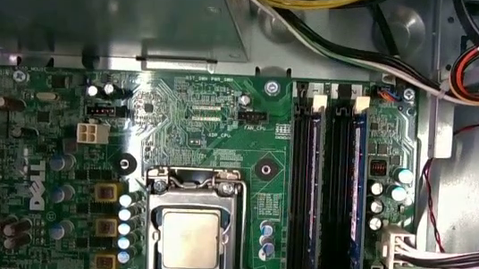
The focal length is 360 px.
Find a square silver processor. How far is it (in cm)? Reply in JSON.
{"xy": [189, 248], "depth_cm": 18.4}
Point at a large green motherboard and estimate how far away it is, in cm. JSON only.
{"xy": [159, 204], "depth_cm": 18.3}
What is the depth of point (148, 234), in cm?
18.3
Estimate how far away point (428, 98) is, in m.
0.193
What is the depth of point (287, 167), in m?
0.189
